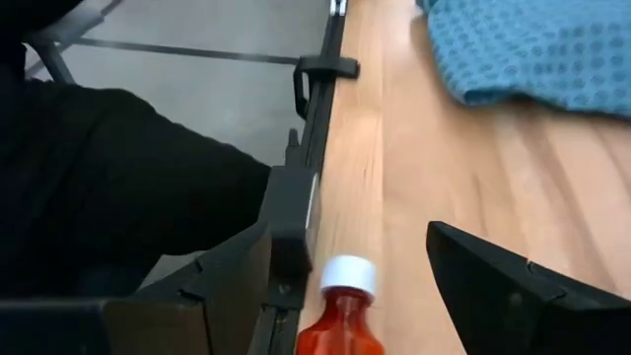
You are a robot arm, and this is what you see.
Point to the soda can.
not in the image
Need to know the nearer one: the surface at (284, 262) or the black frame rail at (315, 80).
surface at (284, 262)
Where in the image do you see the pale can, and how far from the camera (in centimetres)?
pale can not found
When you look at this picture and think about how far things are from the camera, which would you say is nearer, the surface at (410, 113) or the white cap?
white cap
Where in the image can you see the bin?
no bin in view
